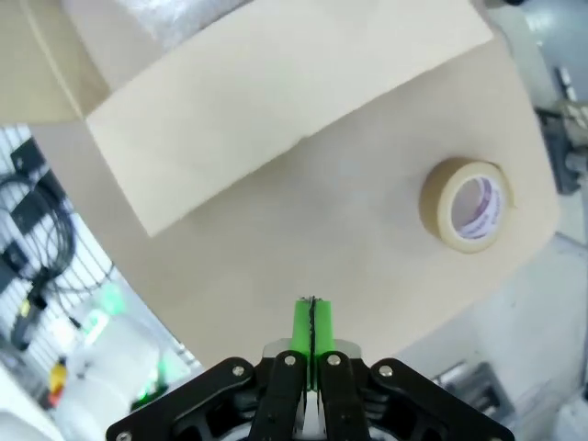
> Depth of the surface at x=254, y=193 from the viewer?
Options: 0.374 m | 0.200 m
0.374 m
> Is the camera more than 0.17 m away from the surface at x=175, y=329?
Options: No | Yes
Yes
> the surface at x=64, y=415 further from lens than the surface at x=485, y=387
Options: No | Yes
No
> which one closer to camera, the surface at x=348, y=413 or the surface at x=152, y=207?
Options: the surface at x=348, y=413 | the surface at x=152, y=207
the surface at x=348, y=413
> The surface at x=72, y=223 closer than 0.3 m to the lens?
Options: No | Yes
No
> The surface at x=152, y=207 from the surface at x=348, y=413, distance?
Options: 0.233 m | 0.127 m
0.233 m
